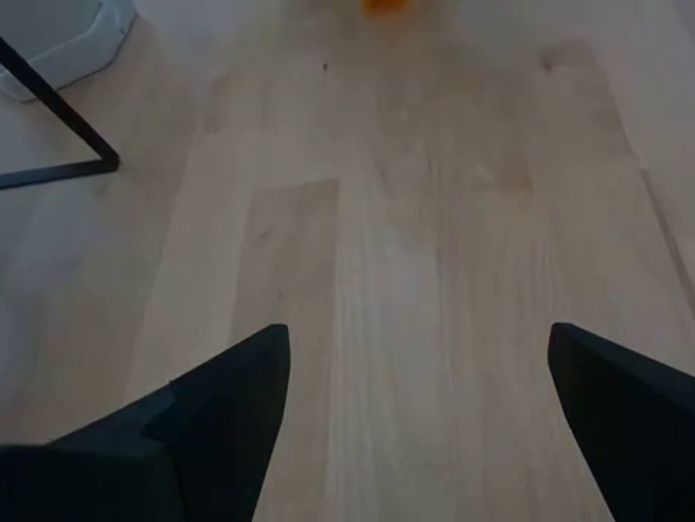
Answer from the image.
- the depth at the spot at pixel 384,36?
- Approximately 0.295 meters
- Please compute the straight-line distance between the spot at pixel 384,36 and the spot at pixel 177,116.
- Approximately 0.140 meters
- Which of the two, the spot at pixel 503,186 or the spot at pixel 582,302, is further from the camera?
- The spot at pixel 503,186
- Find the depth of the spot at pixel 252,152.
- Approximately 0.268 meters
